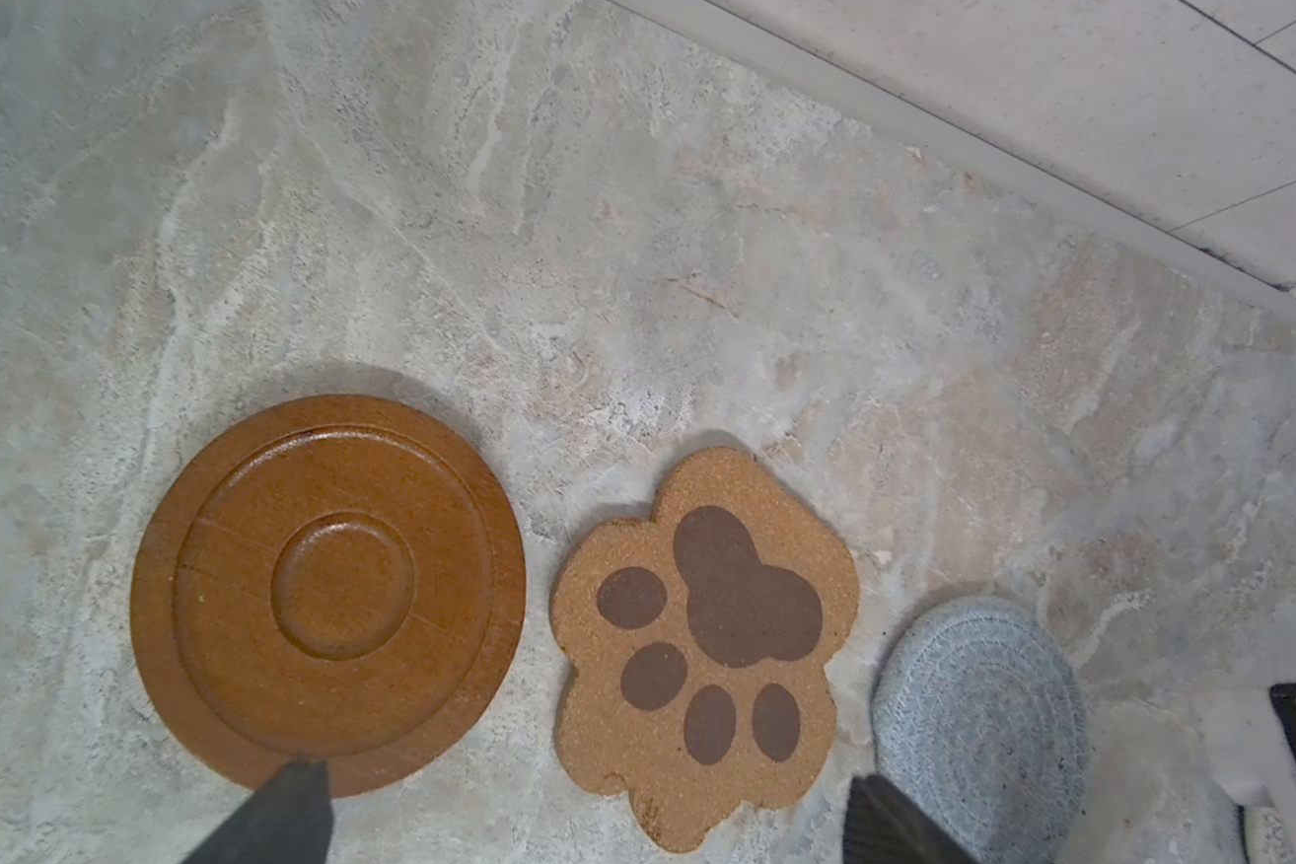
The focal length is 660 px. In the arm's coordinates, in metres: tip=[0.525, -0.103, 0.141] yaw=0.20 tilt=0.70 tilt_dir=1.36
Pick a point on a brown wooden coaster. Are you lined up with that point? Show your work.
Brown wooden coaster: at (327, 567)
Going straight down, the gripper lands at: (473, 640)
Error right in the image ~ -0.043 m
Error up in the image ~ 0.022 m
Image right, in the arm's axes = (cos(yaw), sin(yaw)) = (cos(0.20), sin(0.20)) = (0.980, 0.199)
Image up, in the arm's axes = (-sin(yaw), cos(yaw)) = (-0.199, 0.980)
Move = error right * image right + error up * image up = -0.043 * (0.980, 0.199) + 0.022 * (-0.199, 0.980) = (-0.047, 0.013) m
New position = tip + move = (0.525, -0.103) + (-0.047, 0.013) = (0.478, -0.090) m
Length of the move = sqrt((-0.047)**2 + 0.013**2) = 0.049 m
Lined up (within 0.02 m)? 0.049 >= 0.02, so no
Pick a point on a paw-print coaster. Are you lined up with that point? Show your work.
Paw-print coaster: at (709, 596)
Going straight down, the gripper lands at: (473, 640)
Error right in the image ~ 0.084 m
Error up in the image ~ 0.010 m
Image right, in the arm's axes = (cos(yaw), sin(yaw)) = (cos(0.20), sin(0.20)) = (0.980, 0.199)
Image up, in the arm's axes = (-sin(yaw), cos(yaw)) = (-0.199, 0.980)
Move = error right * image right + error up * image up = 0.084 * (0.980, 0.199) + 0.010 * (-0.199, 0.980) = (0.080, 0.027) m
New position = tip + move = (0.525, -0.103) + (0.080, 0.027) = (0.605, -0.076) m
Length of the move = sqrt(0.080**2 + 0.027**2) = 0.084 m
Lined up (within 0.02 m)? 0.084 >= 0.02, so no
